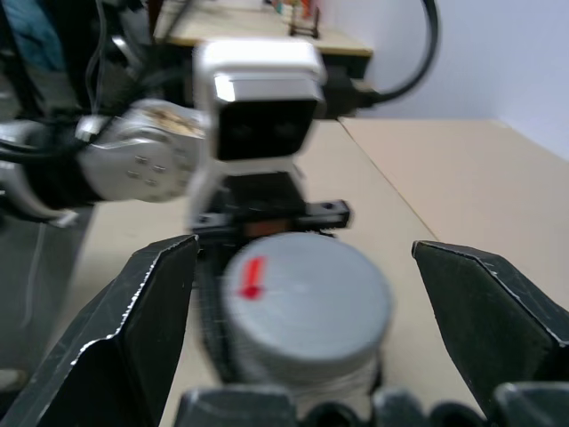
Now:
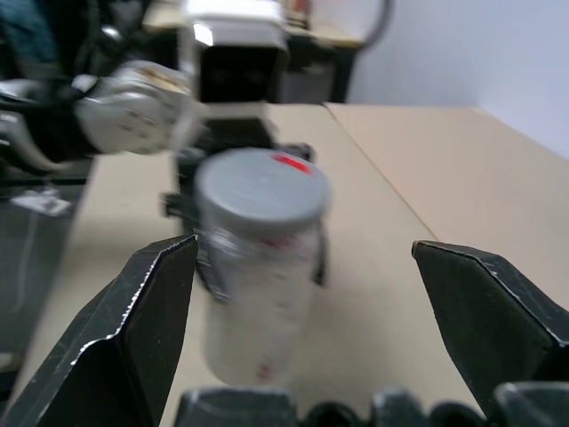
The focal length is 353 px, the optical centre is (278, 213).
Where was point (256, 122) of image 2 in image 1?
[284, 176]
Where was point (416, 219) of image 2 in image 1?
hidden
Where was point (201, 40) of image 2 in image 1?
[221, 97]
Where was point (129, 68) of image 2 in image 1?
[137, 110]
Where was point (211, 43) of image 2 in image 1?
[232, 98]
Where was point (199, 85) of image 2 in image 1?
[217, 142]
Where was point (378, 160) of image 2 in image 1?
[397, 182]
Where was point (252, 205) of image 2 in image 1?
[289, 321]
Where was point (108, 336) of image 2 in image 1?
on the gripper
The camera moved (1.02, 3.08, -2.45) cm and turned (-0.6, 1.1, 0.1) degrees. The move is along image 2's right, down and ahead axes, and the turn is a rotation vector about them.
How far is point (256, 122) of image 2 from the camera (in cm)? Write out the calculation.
In image 1: (284, 176)
Lens distortion: small
Corrected for the turn = (284, 176) rotated by (0.6, -1.1, -0.1) degrees = (277, 172)
Shift in y = 172 - 122 = 50 px
Pixels from centre = 172 - 213 = -41 px
Depth = (focal length * move down - pixels from centre * move ahead) / shift = (353 * 3.08 - (-41) * (-2.45)) / 50 = (1087.24 - 100.45) / 50 = 986.79 / 50 = 19.7 cm
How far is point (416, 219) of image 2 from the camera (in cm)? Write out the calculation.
In image 1: hidden, so can't triangulate
Depth by eye ≈ 43.4 cm
